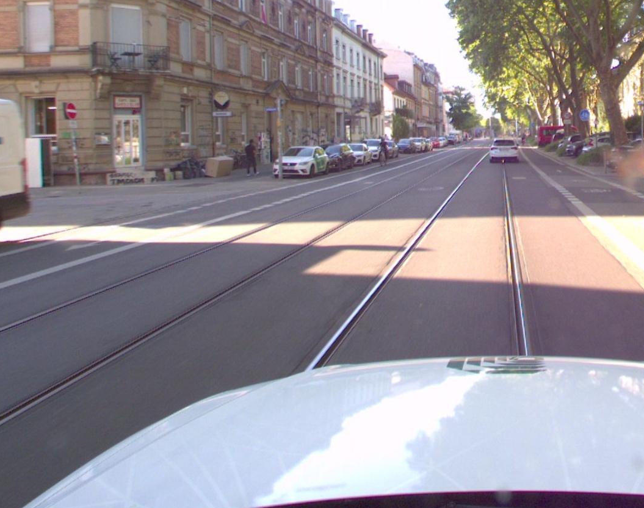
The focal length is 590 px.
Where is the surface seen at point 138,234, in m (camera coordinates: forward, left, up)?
(12.34, 3.16, 0.45)

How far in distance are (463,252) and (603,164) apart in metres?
23.1

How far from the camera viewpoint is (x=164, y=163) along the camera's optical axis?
28.8 metres

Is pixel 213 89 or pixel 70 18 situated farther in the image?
pixel 213 89

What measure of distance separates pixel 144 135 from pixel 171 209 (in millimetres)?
12191

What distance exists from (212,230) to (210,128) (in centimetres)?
2164

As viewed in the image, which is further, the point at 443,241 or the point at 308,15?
the point at 308,15

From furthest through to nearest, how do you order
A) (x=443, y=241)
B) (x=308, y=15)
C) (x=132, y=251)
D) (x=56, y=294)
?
(x=308, y=15), (x=132, y=251), (x=443, y=241), (x=56, y=294)

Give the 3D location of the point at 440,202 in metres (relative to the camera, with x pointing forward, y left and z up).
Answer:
(13.81, -2.78, 1.12)

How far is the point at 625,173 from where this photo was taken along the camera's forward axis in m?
21.3

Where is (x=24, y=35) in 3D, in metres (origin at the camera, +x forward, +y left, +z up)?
(27.49, 11.88, 9.10)

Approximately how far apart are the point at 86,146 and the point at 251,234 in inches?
734

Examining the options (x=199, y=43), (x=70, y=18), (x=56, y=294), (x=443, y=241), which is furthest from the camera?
(x=199, y=43)

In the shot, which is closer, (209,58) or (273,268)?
(273,268)

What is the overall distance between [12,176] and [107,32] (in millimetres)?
17080

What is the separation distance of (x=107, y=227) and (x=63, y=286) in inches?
233

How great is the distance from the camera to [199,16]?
30786mm

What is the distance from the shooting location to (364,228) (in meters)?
10.5

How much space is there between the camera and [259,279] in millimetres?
7362

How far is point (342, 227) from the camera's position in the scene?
10.9 meters

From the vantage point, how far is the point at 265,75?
39.9 meters

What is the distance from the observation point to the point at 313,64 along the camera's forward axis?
4834 centimetres

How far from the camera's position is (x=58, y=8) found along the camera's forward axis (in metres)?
26.7
